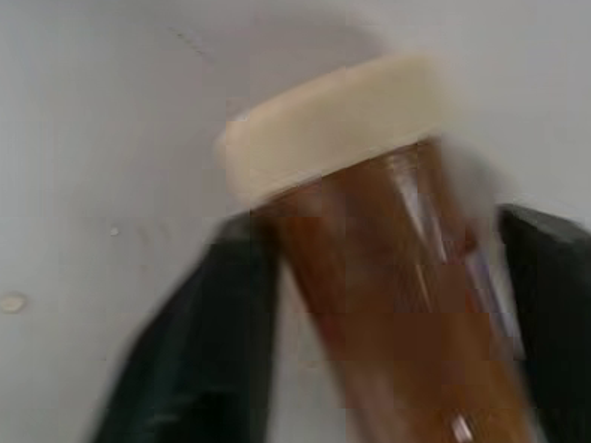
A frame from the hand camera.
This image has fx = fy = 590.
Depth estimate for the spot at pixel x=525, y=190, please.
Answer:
10.0 cm.
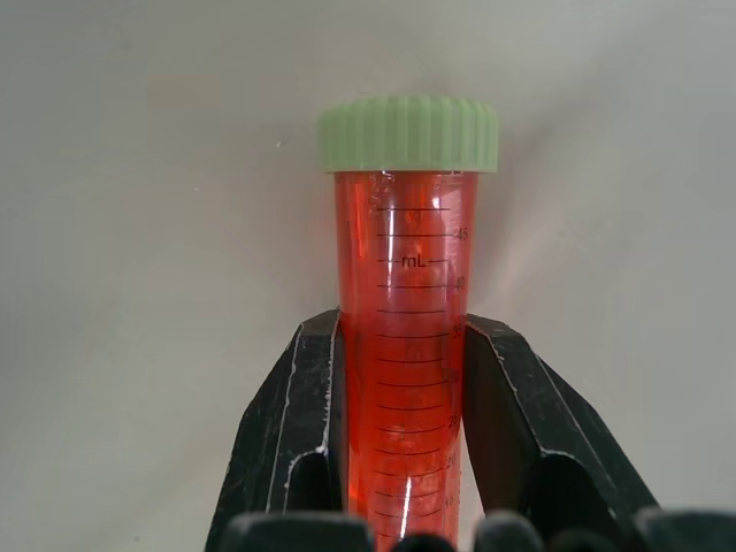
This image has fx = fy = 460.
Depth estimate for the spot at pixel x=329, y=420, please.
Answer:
6.1 cm.
